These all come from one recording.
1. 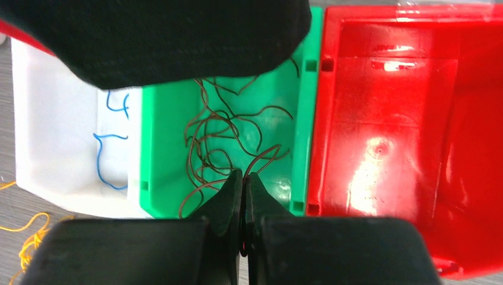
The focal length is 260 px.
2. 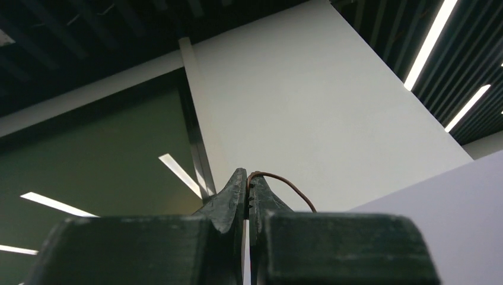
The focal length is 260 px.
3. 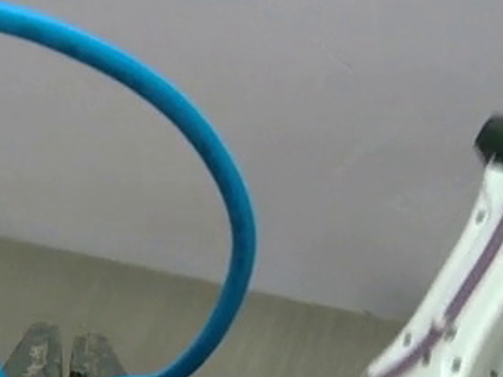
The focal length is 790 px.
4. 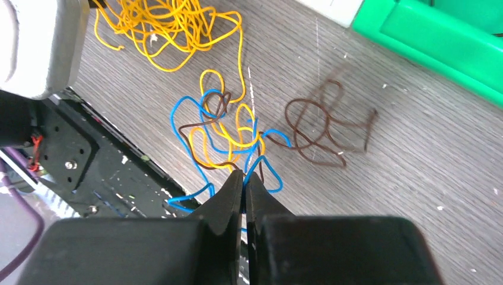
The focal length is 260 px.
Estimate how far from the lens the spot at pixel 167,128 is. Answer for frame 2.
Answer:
Looks like 1.076 metres.
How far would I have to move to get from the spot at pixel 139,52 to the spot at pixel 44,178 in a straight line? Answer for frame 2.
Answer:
About 0.674 metres.
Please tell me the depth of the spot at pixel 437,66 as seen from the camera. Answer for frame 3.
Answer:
Looks like 0.884 metres.
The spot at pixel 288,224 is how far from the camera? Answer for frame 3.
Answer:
Maybe 1.032 metres.
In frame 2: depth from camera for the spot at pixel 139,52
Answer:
It's roughly 1.149 metres from the lens.
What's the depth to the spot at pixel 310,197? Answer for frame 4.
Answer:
Its depth is about 0.209 metres.
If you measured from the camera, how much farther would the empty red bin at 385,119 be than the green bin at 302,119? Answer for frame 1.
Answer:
0.058 metres.
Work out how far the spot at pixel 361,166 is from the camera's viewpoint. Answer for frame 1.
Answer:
I'd estimate 0.226 metres.
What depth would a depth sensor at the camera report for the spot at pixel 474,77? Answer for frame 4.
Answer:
The spot at pixel 474,77 sits about 0.135 metres away.
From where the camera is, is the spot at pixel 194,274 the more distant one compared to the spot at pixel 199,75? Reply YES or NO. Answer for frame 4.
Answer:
NO
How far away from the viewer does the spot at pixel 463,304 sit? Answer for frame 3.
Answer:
It's 0.542 metres away.
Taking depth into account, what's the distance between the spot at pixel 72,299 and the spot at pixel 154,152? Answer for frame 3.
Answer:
0.227 metres
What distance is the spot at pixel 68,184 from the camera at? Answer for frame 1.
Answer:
0.265 metres or so.
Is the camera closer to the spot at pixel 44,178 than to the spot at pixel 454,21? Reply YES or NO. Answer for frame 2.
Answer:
YES
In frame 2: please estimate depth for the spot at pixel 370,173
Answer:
It's about 0.793 metres away.
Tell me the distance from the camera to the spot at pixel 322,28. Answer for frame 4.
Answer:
0.186 metres, roughly.
